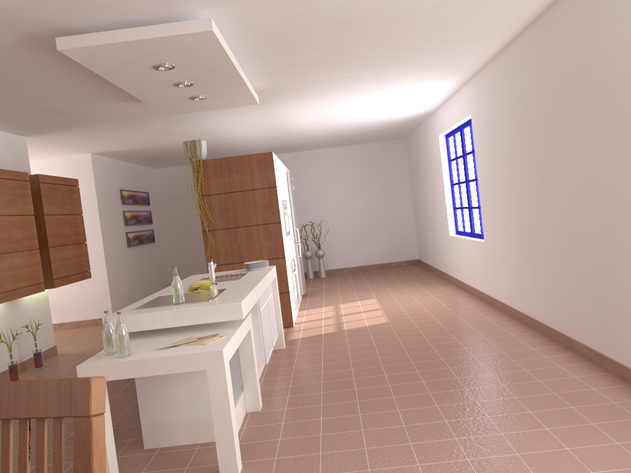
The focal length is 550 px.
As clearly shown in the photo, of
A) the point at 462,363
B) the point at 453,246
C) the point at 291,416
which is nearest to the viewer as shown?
the point at 291,416

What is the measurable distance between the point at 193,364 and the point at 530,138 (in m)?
3.27

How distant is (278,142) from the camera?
9.13m

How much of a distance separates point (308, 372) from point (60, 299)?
17.0ft

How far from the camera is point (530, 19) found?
4.06 m

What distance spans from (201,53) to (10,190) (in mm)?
2769

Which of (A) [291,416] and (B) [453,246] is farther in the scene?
(B) [453,246]

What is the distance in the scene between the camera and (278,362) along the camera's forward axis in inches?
188

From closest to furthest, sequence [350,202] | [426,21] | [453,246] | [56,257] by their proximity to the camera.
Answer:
[426,21] → [56,257] → [453,246] → [350,202]

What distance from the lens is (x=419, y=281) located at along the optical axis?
8.51 m

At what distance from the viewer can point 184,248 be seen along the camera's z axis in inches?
431

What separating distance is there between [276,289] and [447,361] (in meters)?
1.77

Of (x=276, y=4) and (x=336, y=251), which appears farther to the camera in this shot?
(x=336, y=251)

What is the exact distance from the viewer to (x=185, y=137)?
24.5 ft

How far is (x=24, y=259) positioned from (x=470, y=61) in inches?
182

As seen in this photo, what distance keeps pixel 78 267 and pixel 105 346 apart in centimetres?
378

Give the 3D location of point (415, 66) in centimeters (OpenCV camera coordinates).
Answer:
(92, -158, 508)

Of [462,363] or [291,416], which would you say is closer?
[291,416]

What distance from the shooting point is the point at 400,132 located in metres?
9.66

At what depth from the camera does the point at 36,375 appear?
5.37 metres

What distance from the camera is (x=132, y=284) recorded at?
29.3 feet

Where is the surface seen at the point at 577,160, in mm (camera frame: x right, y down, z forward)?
(1769, -513, 3687)

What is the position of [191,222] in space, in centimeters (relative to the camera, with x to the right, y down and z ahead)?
(-247, -28, 1092)
